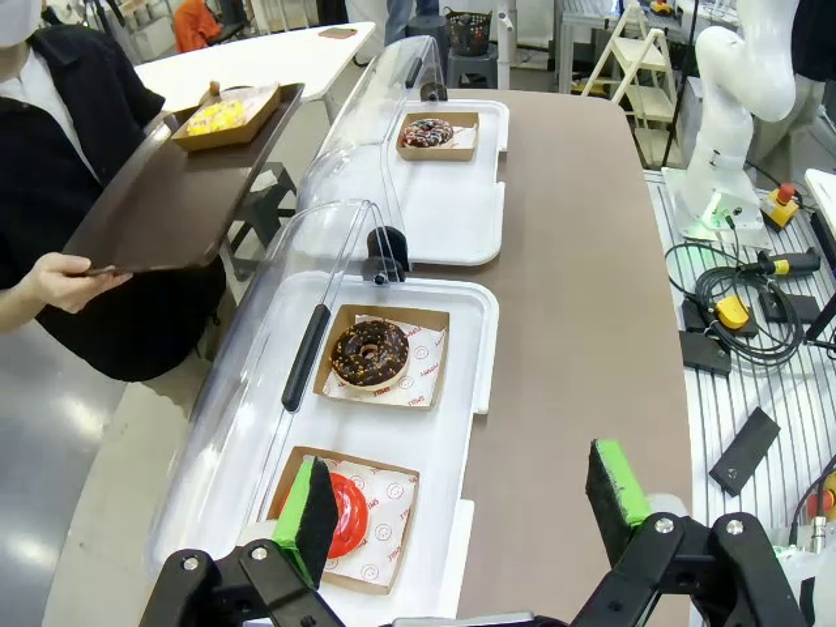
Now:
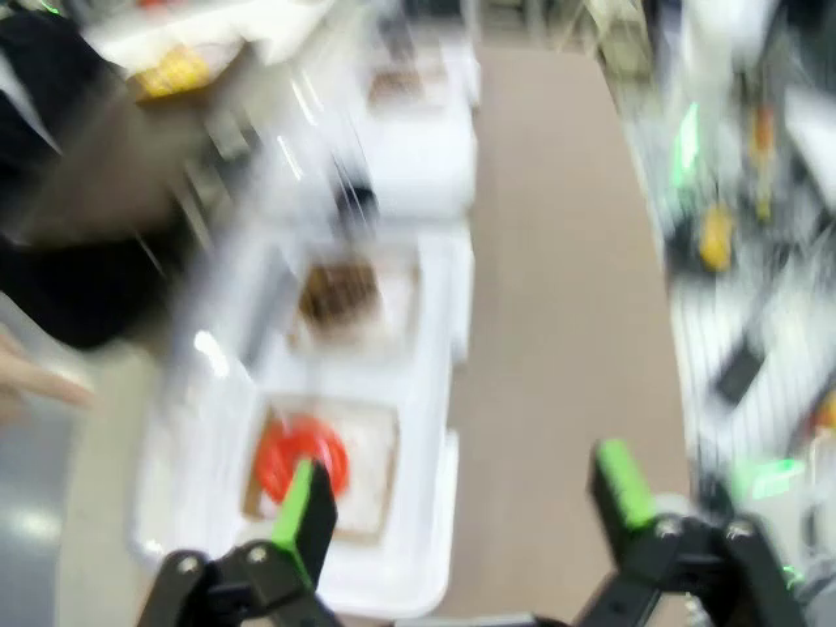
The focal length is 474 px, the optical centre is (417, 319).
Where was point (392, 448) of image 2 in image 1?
[410, 503]
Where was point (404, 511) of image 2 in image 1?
[416, 563]
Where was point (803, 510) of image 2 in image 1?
[806, 579]
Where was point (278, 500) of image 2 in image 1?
hidden
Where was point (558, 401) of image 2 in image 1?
[572, 470]
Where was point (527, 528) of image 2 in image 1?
[533, 588]
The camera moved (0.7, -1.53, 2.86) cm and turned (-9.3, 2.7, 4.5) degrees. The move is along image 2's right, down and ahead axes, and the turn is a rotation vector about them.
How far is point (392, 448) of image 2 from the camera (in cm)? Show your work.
In image 1: (410, 503)
Lens distortion: too large to triangulate
Estimated depth ≈ 45.9 cm
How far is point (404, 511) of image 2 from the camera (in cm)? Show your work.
In image 1: (416, 563)
Lens distortion: too large to triangulate
Estimated depth ≈ 43.0 cm
